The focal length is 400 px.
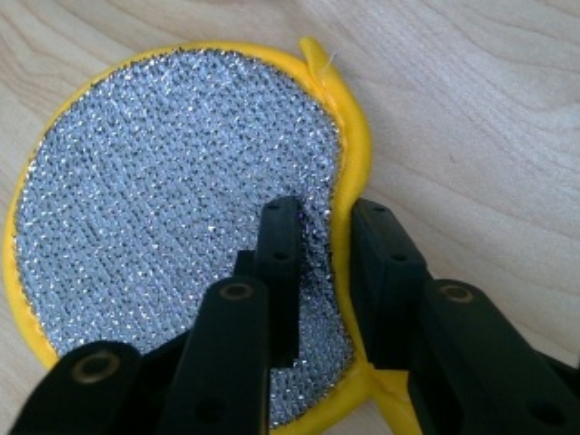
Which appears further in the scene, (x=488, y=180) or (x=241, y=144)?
(x=488, y=180)

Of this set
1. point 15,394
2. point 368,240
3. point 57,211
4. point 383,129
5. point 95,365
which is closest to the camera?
point 95,365

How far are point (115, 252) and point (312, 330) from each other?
2.15 inches

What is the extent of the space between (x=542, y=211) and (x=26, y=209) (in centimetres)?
14.8

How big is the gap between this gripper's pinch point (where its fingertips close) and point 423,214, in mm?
35

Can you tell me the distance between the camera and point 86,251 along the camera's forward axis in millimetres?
104

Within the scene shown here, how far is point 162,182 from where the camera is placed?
10.1cm

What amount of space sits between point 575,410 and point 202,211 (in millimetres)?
82

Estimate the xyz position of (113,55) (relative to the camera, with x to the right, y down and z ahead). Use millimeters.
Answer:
(-63, -58, 140)

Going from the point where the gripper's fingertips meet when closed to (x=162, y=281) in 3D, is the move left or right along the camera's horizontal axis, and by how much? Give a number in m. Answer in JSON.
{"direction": "left", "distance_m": 0.042}

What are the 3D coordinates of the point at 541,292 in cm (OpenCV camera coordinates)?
(7.6, 2.3, 11.8)

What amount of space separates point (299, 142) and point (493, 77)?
0.225 ft

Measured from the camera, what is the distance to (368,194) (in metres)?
0.126

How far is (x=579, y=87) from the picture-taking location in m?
0.116

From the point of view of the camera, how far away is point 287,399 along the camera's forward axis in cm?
9.6

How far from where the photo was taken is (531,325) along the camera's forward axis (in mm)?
119

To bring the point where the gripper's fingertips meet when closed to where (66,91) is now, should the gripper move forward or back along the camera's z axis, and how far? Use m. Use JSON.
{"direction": "forward", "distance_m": 0.031}

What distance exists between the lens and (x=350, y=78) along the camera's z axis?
0.127m

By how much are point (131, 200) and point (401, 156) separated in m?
0.081

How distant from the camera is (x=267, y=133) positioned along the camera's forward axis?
0.098 m

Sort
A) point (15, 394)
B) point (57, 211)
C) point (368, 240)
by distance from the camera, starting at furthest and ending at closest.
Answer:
point (15, 394), point (57, 211), point (368, 240)

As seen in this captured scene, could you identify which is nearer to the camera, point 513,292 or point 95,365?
point 95,365

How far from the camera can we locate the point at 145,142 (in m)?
0.100

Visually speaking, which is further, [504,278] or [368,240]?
[504,278]

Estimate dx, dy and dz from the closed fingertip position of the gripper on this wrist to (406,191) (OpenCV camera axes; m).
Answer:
(0.028, -0.015, 0.012)

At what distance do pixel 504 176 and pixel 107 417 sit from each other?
119 mm

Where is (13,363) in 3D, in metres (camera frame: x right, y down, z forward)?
(-0.105, 0.055, 0.148)
